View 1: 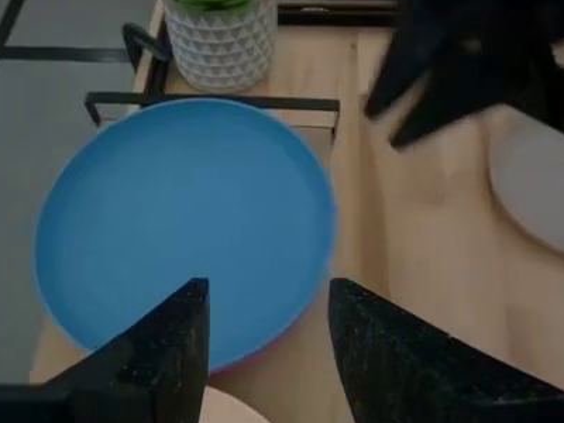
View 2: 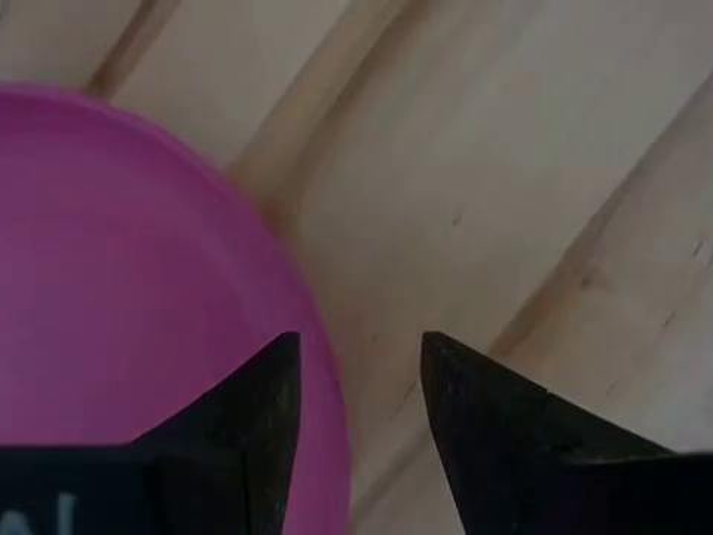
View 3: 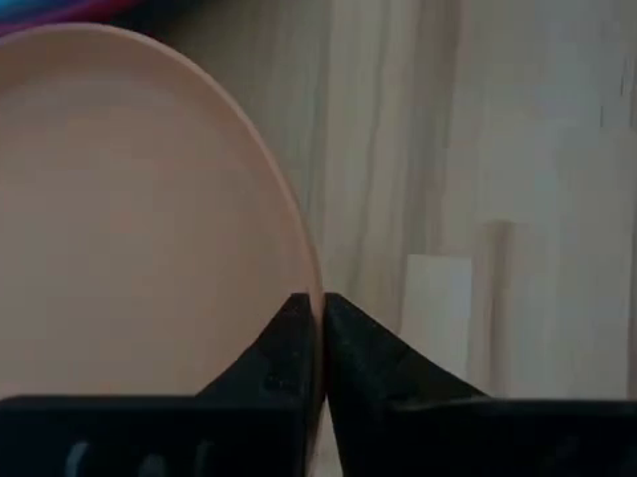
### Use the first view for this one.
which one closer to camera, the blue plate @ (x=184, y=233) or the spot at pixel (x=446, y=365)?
Looks like the spot at pixel (x=446, y=365).

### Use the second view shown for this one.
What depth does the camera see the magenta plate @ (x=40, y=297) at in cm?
About 14.0 cm from the camera.

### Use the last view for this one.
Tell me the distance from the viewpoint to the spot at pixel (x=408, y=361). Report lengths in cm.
It's 7.2 cm away.

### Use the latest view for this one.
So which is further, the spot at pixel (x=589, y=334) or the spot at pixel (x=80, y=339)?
Probably the spot at pixel (x=589, y=334).

